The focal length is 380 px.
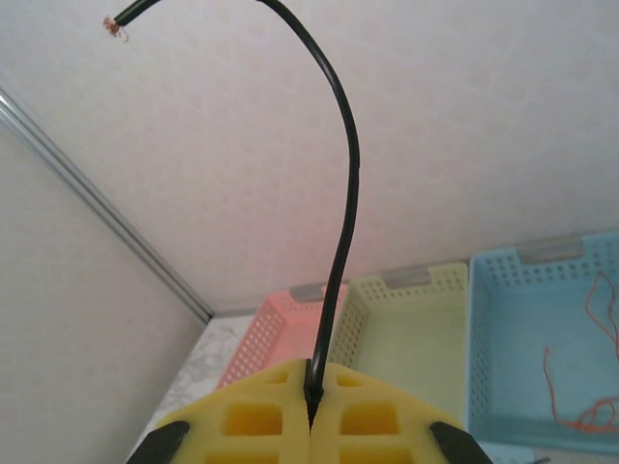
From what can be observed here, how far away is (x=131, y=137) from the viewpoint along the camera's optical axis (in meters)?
0.707

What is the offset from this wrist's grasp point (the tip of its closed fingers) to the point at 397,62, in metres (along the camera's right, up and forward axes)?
(0.109, 0.249, 0.377)

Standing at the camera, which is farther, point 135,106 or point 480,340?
point 135,106

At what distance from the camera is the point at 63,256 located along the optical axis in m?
0.807

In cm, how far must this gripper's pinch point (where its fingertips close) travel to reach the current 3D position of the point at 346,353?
56.4

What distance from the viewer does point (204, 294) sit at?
40.66 inches

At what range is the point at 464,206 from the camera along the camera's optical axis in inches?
22.95

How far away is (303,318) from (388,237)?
261 millimetres

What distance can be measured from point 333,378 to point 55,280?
0.887 meters

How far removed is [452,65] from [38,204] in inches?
32.19

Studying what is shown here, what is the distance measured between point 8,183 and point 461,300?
881 millimetres

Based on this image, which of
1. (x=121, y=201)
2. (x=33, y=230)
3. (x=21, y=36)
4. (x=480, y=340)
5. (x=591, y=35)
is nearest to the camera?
(x=591, y=35)

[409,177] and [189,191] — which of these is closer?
[409,177]

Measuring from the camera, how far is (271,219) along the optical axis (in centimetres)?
73.5

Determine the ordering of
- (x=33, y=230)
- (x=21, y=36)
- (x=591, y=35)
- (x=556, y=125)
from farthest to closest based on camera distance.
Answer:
1. (x=33, y=230)
2. (x=21, y=36)
3. (x=556, y=125)
4. (x=591, y=35)

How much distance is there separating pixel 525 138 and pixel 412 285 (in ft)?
0.933

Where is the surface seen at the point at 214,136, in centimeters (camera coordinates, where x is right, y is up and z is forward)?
(-15.9, 16.4, 63.6)

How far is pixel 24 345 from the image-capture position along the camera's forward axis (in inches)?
28.42

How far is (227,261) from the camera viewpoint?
88.3 cm

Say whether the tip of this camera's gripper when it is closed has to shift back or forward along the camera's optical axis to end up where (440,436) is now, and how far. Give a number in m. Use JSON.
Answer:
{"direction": "back", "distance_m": 0.034}

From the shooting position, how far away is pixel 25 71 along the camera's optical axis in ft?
2.227

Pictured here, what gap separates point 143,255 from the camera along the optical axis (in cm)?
94.3

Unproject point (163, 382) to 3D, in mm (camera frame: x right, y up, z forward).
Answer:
(-362, -366, 942)

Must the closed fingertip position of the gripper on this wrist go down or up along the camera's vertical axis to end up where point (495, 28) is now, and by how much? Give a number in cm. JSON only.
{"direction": "up", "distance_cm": 26.3}

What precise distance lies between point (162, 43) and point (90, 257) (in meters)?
0.529

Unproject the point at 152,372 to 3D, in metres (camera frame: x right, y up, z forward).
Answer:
(-0.383, -0.336, 0.925)
